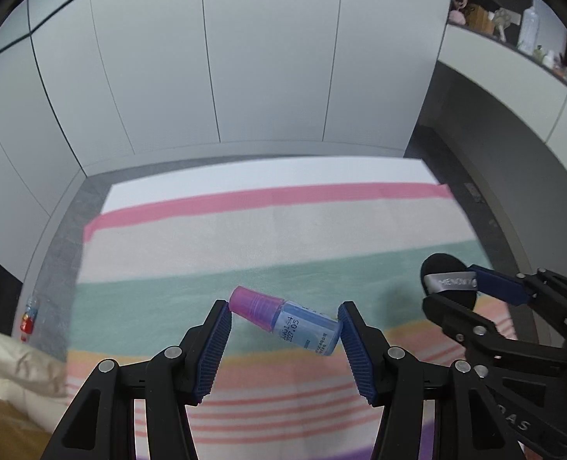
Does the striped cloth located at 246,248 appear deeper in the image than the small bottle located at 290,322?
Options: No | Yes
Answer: Yes
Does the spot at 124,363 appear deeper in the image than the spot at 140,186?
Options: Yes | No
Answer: No
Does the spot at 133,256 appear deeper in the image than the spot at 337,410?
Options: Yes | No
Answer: Yes
